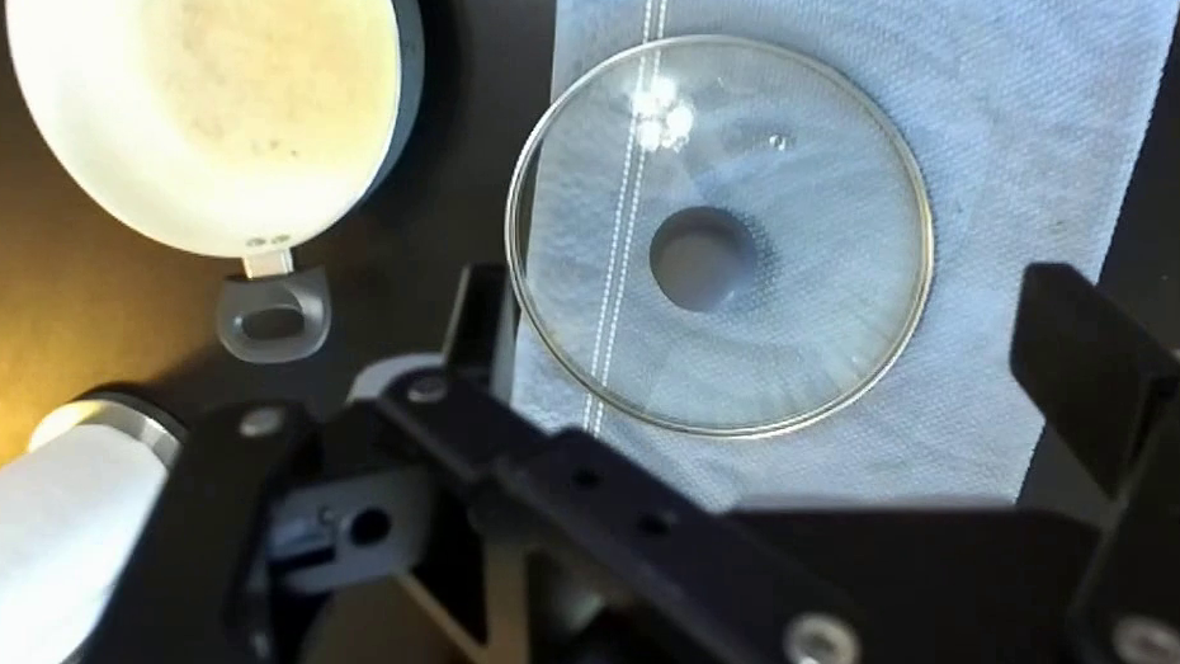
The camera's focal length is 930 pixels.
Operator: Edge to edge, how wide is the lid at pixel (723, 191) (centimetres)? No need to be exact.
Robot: about 27 cm
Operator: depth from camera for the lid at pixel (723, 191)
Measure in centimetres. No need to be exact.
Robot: about 57 cm
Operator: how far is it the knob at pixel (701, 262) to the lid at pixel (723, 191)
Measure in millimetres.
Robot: about 61 mm
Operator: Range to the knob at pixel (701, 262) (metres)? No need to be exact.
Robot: about 0.53 m
